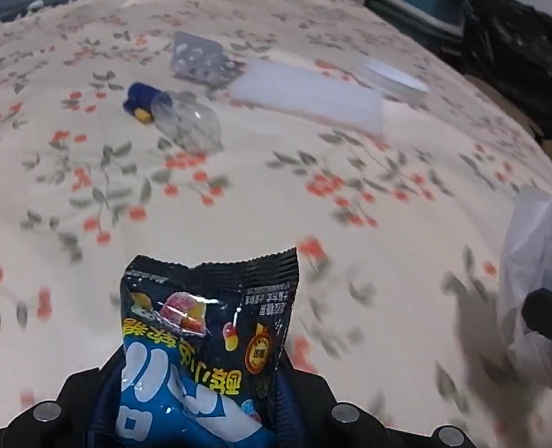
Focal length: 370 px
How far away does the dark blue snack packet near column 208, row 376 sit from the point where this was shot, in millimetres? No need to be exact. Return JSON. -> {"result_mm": 90}
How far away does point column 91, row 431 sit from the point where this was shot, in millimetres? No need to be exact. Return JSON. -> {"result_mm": 63}
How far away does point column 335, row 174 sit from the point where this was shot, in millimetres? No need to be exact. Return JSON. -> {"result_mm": 250}
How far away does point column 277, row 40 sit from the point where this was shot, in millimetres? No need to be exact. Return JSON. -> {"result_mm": 434}
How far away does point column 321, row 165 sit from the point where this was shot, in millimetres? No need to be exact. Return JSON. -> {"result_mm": 254}
